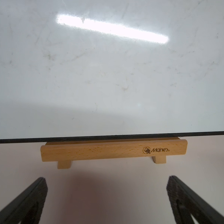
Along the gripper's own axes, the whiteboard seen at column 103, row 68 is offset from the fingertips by 4 millimeters left, 63 millimeters up and 96 millimeters forward.
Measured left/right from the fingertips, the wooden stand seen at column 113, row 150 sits 8 millimeters right.
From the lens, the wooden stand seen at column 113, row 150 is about 163 millimeters away.
